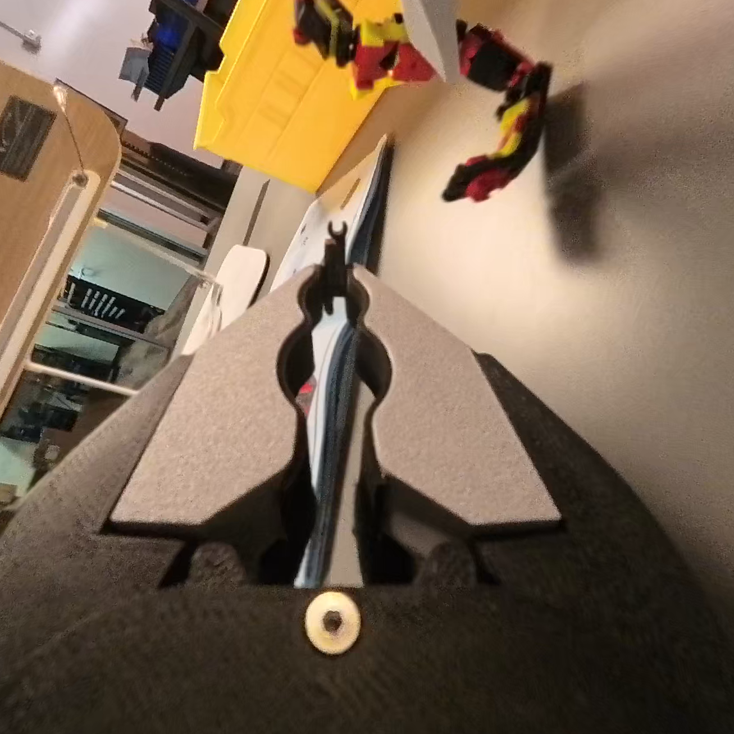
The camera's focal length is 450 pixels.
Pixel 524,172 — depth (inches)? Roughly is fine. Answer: about 7 inches
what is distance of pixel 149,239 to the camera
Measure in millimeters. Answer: about 3905 millimeters
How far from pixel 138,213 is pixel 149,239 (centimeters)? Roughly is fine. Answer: about 25 centimeters
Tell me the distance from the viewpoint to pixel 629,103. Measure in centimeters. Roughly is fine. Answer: about 15 centimeters
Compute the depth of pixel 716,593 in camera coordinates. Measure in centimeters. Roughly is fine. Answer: about 10 centimeters
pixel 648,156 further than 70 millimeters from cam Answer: yes
